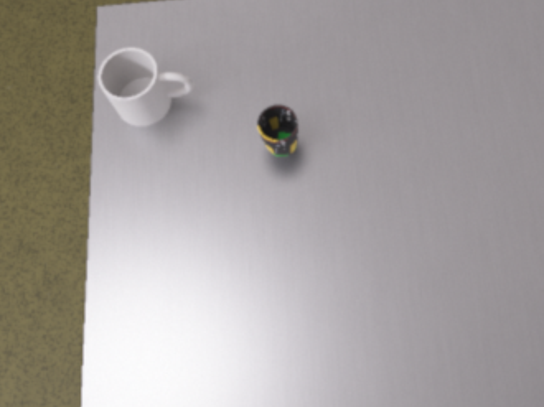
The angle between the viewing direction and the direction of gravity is 19 degrees.
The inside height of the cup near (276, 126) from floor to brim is 53mm.
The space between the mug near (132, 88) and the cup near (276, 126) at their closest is 102mm.
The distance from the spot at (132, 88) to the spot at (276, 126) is 200mm.
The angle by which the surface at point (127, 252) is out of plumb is 90 degrees.
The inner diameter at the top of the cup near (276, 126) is 44mm.
